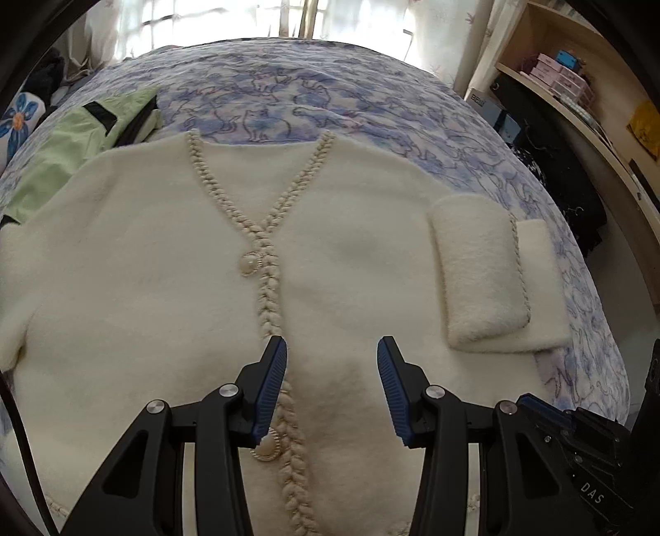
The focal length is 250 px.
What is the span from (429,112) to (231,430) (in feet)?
2.112

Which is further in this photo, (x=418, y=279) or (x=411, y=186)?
(x=411, y=186)

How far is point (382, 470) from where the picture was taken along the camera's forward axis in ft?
0.406

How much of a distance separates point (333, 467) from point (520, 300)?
215 millimetres

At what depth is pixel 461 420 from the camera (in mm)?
60

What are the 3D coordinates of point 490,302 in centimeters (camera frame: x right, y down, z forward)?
(13.8, 1.9, 18.5)

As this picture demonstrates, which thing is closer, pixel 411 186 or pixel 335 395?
pixel 335 395

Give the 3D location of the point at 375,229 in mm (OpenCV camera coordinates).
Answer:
(45, -48, 238)

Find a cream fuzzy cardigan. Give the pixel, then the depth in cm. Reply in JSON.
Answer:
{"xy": [157, 288], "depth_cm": 16.4}

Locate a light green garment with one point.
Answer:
(82, 141)

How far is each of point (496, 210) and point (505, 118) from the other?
1014 mm

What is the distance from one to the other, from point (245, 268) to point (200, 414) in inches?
5.48

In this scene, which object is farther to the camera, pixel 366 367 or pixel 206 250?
pixel 206 250

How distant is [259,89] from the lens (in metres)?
0.371

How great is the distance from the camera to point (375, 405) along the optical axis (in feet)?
0.504

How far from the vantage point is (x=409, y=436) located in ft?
0.211

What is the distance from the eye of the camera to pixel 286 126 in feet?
1.022

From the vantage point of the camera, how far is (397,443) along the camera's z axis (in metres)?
0.138

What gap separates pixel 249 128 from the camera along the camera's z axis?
11.78 inches
